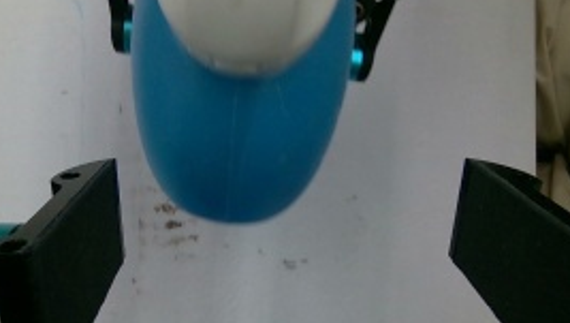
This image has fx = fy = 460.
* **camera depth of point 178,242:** 293mm
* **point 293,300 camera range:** 296mm
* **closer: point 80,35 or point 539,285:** point 539,285
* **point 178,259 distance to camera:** 292mm
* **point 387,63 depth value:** 315mm
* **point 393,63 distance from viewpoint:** 316mm
